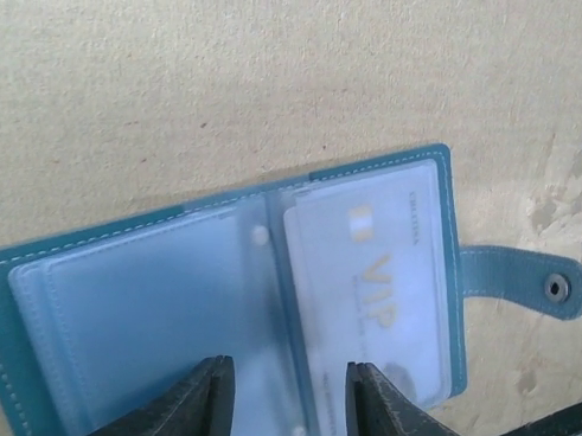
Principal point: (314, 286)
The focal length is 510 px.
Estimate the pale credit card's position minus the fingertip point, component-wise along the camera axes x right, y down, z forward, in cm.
2.3, -4.5, 1.8

